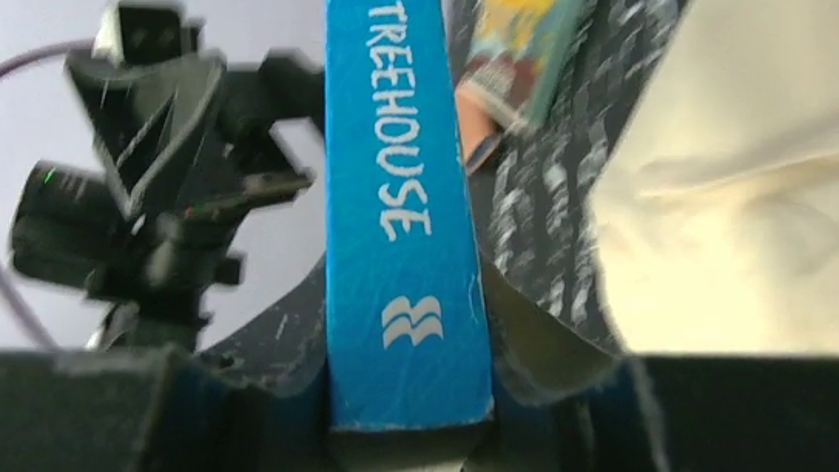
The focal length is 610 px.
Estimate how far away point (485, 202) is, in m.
0.65
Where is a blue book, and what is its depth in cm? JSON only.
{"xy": [407, 335], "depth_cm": 7.9}
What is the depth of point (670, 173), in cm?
34.6
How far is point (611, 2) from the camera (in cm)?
48.1
